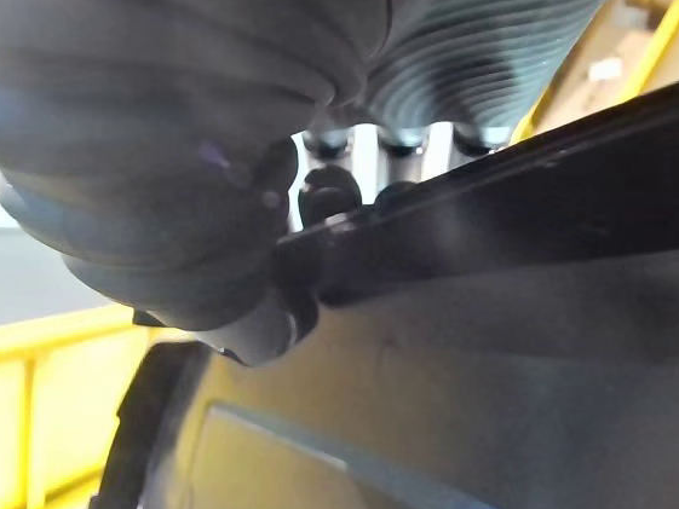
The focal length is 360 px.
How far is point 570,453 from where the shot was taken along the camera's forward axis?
8.0 centimetres

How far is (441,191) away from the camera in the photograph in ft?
0.289

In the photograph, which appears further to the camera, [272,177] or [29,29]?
[272,177]

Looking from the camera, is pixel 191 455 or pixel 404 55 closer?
pixel 404 55

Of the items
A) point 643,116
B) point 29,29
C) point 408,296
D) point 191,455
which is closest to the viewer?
point 29,29

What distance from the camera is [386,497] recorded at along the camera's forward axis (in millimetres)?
104

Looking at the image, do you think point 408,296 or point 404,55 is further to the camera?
point 408,296

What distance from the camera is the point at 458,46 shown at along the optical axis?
0.216 feet

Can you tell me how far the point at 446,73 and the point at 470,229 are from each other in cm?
3.7

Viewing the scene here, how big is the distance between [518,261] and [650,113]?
0.040 metres

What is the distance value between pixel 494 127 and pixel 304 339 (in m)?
0.083

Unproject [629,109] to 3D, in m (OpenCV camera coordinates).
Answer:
(0.055, -0.027, 0.069)

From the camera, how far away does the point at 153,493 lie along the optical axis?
192mm

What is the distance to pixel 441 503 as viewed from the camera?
0.309 ft

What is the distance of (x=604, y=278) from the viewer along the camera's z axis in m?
0.083

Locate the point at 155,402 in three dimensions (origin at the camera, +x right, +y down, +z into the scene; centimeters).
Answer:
(-10.4, 8.4, 20.6)

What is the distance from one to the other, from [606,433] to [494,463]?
1.04 inches

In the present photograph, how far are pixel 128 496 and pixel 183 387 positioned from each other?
0.256 ft

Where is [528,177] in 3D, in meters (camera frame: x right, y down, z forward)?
(0.040, -0.016, 0.078)

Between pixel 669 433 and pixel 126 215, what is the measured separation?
109 millimetres

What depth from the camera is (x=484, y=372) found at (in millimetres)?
95

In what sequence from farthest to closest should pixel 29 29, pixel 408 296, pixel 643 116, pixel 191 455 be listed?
pixel 191 455 > pixel 408 296 > pixel 643 116 > pixel 29 29

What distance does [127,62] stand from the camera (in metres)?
0.044
